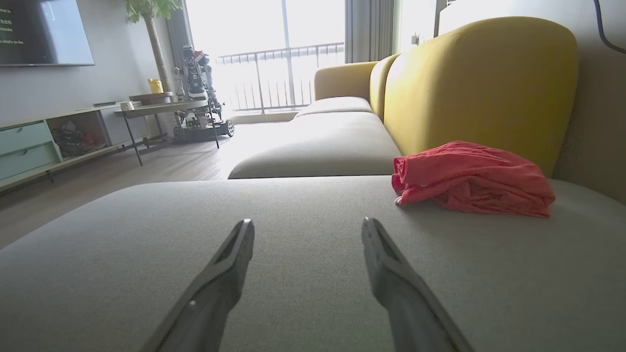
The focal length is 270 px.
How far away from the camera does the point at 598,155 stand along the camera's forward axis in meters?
0.539

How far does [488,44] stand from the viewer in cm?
61.1

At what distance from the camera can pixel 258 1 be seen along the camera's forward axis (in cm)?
387.2

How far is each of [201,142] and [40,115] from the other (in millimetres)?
1377

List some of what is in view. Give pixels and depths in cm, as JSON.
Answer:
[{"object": "garment", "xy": [471, 179], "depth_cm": 37.8}, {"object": "low cabinet", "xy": [19, 149], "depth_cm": 168.7}, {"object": "side table", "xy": [166, 109], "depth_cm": 239.0}]

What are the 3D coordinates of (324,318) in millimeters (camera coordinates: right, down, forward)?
(11, 134, 241)

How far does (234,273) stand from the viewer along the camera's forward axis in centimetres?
8.1

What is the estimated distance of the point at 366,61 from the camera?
3747 millimetres

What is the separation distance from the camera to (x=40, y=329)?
0.845ft

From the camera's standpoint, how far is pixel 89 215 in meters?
0.483

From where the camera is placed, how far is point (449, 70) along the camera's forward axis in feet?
2.140

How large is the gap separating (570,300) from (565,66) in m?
0.560

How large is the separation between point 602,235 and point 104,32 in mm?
3929

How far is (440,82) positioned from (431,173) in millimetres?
377

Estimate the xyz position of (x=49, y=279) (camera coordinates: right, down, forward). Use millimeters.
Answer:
(-347, 135, 318)

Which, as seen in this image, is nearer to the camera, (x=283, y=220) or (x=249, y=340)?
(x=249, y=340)

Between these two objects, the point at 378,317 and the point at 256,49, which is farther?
the point at 256,49

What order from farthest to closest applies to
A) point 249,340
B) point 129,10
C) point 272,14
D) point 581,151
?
point 272,14
point 129,10
point 581,151
point 249,340
